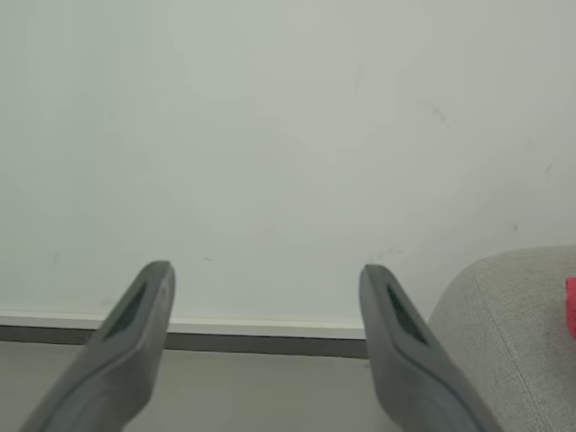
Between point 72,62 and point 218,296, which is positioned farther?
point 218,296

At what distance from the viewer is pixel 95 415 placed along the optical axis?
69mm

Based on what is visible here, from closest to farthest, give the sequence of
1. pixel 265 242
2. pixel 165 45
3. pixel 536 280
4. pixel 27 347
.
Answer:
1. pixel 536 280
2. pixel 165 45
3. pixel 265 242
4. pixel 27 347

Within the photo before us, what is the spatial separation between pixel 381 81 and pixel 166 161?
1.104 feet

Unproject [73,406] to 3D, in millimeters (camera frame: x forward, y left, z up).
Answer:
(68, 32, -29)

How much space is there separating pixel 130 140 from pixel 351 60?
0.345 metres

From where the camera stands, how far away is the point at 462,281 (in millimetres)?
492

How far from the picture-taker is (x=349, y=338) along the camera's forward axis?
810mm

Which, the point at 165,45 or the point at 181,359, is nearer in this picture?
the point at 165,45

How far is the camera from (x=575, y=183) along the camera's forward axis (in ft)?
2.215

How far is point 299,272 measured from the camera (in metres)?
0.782

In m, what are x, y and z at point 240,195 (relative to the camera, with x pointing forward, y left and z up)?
(0.740, 0.077, 0.031)

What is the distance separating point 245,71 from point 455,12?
0.278 metres

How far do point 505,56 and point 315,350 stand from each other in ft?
1.779

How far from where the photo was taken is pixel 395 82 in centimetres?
65.0

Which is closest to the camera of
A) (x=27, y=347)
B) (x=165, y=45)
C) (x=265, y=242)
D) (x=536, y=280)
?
(x=536, y=280)

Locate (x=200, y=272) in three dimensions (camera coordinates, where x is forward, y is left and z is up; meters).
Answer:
(0.803, 0.152, -0.096)

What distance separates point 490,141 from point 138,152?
1.684 feet

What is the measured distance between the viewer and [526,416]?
1.023ft

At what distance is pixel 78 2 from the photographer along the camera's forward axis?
65.4cm

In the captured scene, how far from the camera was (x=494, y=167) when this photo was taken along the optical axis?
68.0cm

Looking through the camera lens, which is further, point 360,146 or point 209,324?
point 209,324

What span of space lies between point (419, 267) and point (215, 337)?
1.249 ft
